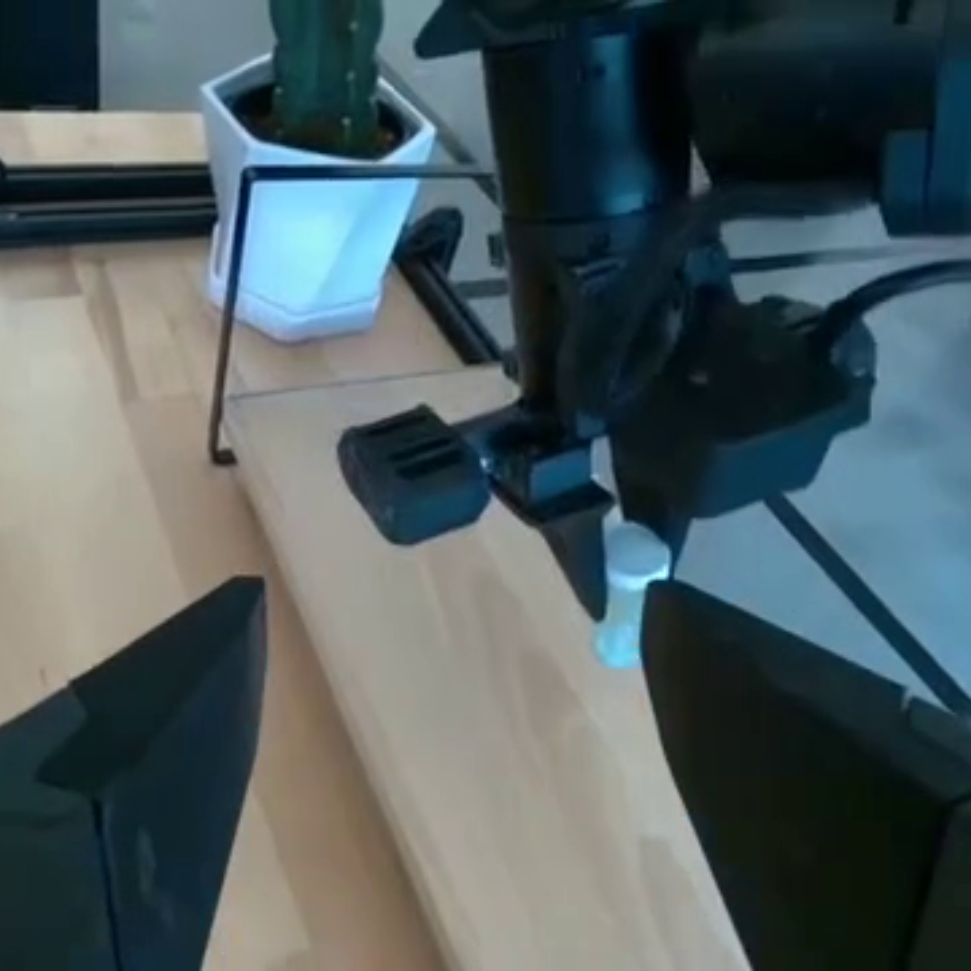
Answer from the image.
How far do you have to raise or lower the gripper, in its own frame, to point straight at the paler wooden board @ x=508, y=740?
18.3 cm down
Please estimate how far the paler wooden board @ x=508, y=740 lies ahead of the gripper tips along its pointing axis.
21.5 cm
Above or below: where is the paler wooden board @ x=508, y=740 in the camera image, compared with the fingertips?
below
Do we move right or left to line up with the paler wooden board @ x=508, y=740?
right
